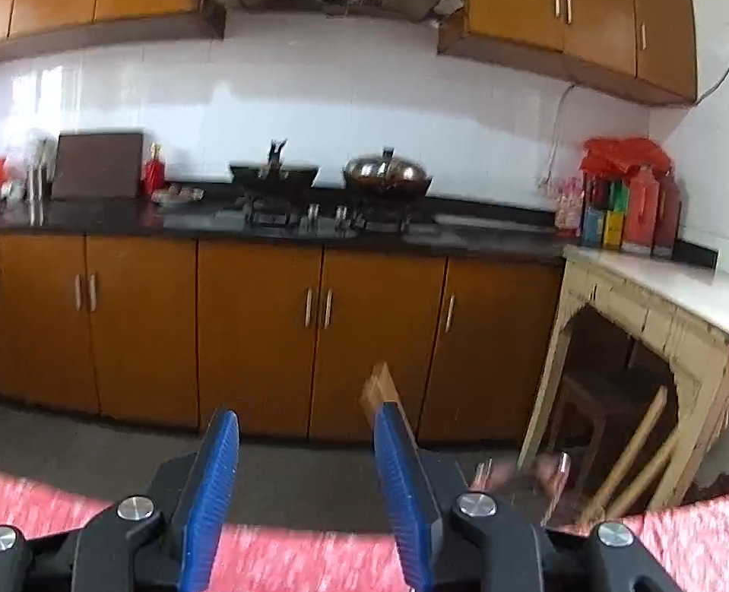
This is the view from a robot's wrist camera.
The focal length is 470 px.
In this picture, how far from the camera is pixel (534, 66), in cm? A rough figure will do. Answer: 168 centimeters
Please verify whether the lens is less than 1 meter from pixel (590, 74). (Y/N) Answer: N
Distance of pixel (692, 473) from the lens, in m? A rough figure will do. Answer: 0.75 meters
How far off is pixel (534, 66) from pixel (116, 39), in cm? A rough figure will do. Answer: 170 centimeters
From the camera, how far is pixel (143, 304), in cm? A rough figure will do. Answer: 134 centimeters
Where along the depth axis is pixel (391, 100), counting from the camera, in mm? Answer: 1779 millimeters
